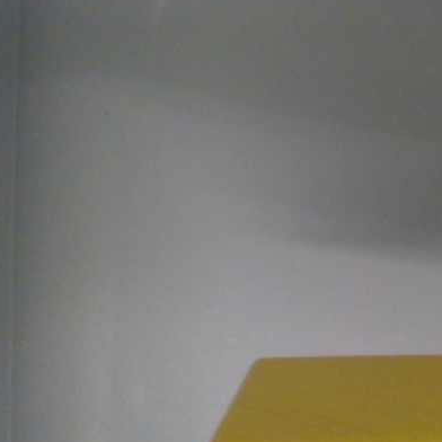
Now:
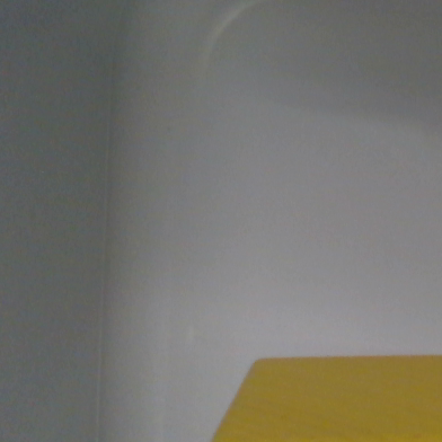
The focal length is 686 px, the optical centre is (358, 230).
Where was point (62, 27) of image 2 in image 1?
out of view
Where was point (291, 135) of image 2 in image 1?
[277, 121]
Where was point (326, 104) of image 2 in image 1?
[325, 77]
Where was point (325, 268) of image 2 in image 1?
[323, 304]
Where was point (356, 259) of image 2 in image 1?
[366, 292]
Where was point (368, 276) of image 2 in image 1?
[382, 315]
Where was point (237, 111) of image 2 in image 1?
[201, 86]
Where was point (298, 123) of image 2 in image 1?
[286, 104]
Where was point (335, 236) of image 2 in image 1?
[337, 259]
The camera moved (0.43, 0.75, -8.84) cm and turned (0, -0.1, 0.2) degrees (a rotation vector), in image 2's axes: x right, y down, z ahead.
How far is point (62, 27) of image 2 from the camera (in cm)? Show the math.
Same point in image 1: out of view, so can't triangulate
Depth ≈ 26.3 cm
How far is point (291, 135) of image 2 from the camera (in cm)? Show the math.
Same point in image 1: (277, 121)
Lens distortion: small
Corrected for the turn = (277, 121) rotated by (0, 0.1, -0.2) degrees = (278, 121)
Shift in y = 121 - 135 = -14 px
Pixels from centre = 121 - 230 = -109 px
Depth = (focal length * move down - pixels from centre * move ahead) / shift = (686 * 0.75 - (-109) * (-8.84)) / (-14) = (514.5 - 963.56) / (-14) = -449.06 / (-14) = 32.1 cm
